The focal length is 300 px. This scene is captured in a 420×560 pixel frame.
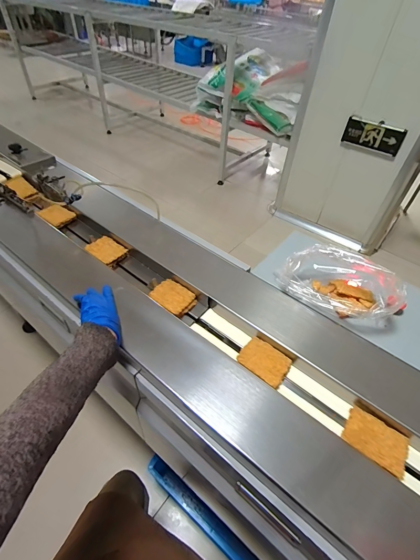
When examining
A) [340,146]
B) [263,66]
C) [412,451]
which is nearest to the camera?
[412,451]

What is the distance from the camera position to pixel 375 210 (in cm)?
188.1

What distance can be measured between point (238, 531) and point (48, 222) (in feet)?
3.82

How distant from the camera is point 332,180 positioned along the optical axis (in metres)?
1.95

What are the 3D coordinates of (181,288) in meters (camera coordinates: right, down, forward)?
(-0.064, 0.020, 0.684)

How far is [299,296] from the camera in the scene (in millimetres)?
683

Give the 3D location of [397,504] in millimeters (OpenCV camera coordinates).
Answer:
(520, 624, 830)

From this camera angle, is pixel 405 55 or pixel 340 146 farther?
pixel 340 146

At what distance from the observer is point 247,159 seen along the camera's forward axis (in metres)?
2.70

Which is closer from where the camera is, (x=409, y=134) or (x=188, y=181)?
(x=409, y=134)

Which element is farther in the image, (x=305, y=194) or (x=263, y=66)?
(x=263, y=66)

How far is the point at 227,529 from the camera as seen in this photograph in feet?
3.33

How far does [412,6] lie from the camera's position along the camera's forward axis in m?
1.31

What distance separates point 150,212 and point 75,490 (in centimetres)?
101.5

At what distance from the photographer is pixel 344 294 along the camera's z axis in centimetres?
70.4

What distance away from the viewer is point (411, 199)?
2381mm

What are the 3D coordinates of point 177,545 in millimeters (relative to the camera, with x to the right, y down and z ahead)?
(-66, 540, 608)

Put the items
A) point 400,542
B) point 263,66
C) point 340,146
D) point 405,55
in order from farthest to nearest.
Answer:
point 263,66 → point 340,146 → point 405,55 → point 400,542

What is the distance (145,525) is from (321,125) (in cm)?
203.0

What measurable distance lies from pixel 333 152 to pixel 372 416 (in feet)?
5.75

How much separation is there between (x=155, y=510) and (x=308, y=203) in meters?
1.96

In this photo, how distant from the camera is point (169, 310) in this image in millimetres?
644

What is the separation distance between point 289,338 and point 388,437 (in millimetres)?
1005
